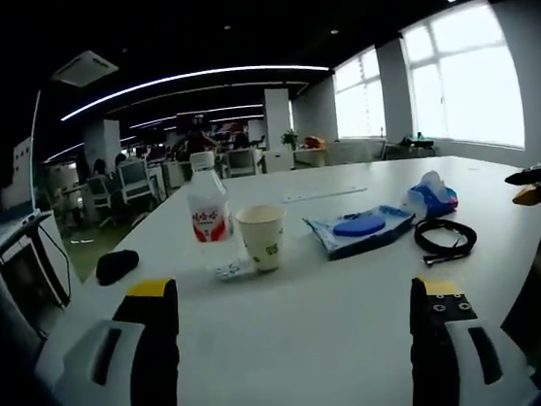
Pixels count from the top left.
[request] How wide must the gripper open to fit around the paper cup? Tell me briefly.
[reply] It's about 5.5 centimetres across.
